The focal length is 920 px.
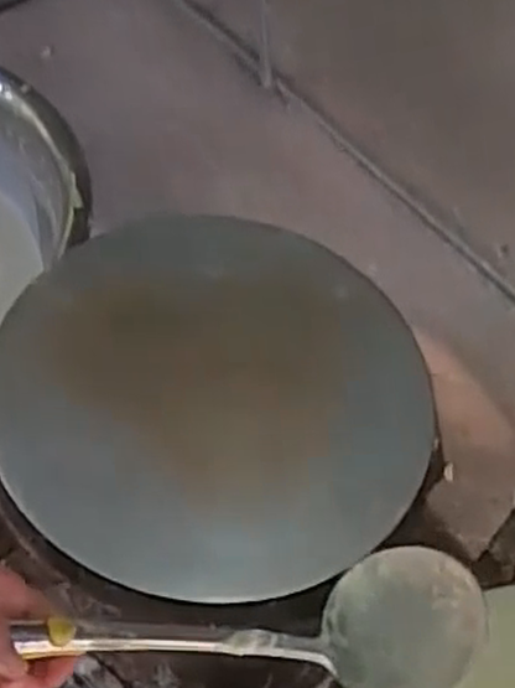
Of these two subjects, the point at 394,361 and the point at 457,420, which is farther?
the point at 457,420

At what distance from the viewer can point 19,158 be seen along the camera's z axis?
1220mm

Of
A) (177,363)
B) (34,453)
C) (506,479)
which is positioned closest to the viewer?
(34,453)

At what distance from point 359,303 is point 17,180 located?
54.5 centimetres

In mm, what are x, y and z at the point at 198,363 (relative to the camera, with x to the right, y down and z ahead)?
(-56, 19, 881)

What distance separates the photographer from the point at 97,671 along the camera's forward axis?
99.6 centimetres

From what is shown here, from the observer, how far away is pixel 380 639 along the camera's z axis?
548 millimetres

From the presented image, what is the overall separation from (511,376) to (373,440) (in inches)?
43.31

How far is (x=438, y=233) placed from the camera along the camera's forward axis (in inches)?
85.34

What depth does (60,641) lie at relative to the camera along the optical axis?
1.500ft

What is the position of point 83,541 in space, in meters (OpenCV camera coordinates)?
(-0.143, 0.162, 0.743)

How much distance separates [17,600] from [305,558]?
1.077ft

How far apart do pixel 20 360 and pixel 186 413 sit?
6.35 inches

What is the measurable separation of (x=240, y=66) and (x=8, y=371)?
5.832ft

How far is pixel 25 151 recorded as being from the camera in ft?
3.975

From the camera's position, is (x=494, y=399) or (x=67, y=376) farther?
(x=494, y=399)

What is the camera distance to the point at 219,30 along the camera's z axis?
8.282ft

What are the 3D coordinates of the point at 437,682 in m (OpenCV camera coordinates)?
(0.102, 0.192, 0.519)

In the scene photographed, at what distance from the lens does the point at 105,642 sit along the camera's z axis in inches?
18.53

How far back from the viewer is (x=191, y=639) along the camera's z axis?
1.615 ft

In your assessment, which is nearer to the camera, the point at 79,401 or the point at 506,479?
the point at 79,401

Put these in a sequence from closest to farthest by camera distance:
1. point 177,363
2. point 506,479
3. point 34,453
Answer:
point 34,453, point 177,363, point 506,479

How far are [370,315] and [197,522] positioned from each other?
28.0 cm
